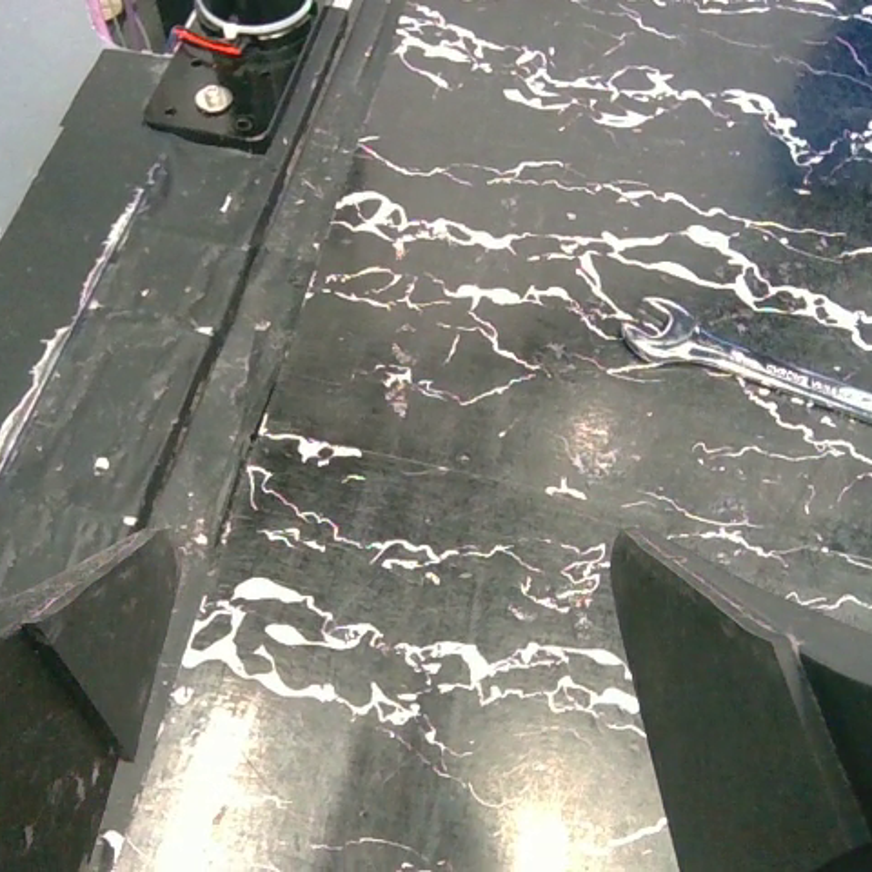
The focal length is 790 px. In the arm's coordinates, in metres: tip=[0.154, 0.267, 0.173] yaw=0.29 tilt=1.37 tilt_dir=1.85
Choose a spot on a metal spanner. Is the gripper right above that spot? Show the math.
Metal spanner: at (665, 340)
Going straight down, the gripper lands at: (377, 700)
Gap right in the image ≈ 0.131 m
Gap up in the image ≈ 0.156 m
Image right, in the arm's axes = (cos(yaw), sin(yaw)) = (cos(0.29), sin(0.29)) = (0.958, 0.286)
Image up, in the arm's axes = (-sin(yaw), cos(yaw)) = (-0.286, 0.958)
Move = gap right × image right + gap up × image up = 0.131 × (0.958, 0.286) + 0.156 × (-0.286, 0.958) = (0.081, 0.187) m
Target = tip + move = (0.154, 0.267) + (0.081, 0.187) = (0.235, 0.454) m
Distance to move = √(0.081² + 0.187²) = 0.204 m
Lined up (within 0.02 m)? 0.204 ≥ 0.02, so no
